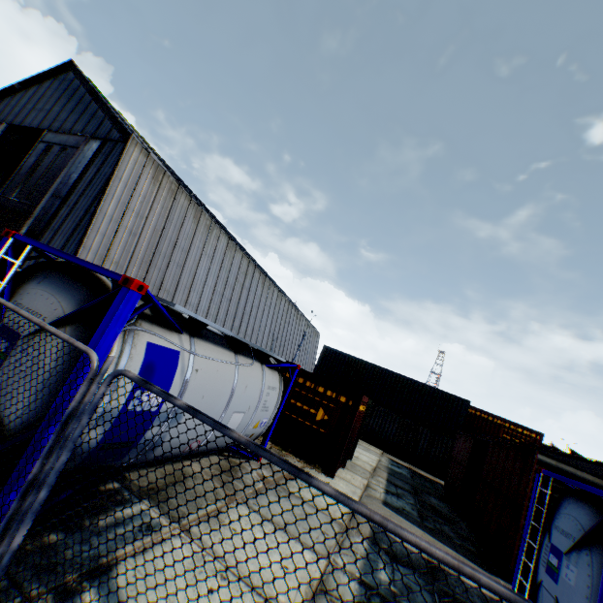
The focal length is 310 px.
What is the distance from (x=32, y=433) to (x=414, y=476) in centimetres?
2013

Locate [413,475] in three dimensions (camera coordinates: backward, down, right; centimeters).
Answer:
(-1877, 1056, 679)

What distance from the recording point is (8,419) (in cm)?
369

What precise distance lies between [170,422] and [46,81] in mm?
32900

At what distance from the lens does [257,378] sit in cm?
780

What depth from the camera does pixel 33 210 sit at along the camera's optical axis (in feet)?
61.2

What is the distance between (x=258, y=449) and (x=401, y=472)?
62.5 feet

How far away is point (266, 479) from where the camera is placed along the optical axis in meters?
8.06

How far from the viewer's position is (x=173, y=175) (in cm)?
2259

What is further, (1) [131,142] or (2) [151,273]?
(2) [151,273]

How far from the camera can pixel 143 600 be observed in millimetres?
3304

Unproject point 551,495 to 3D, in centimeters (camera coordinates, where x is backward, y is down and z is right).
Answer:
(-846, 534, 684)

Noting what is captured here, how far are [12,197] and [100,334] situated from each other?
23880 millimetres

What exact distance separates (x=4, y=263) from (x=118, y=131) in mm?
18804

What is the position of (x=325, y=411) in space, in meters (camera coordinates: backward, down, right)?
(-11.56, 4.11, 0.89)

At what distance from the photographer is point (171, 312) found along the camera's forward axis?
541 centimetres

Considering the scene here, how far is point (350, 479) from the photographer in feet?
38.2

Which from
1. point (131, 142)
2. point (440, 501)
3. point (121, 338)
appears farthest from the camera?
point (131, 142)

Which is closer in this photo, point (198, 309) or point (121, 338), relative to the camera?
point (121, 338)

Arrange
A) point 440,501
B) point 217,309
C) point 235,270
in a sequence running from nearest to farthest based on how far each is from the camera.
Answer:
1. point 440,501
2. point 217,309
3. point 235,270

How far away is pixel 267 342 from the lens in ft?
125

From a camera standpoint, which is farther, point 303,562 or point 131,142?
point 131,142

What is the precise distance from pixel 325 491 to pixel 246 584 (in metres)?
3.36
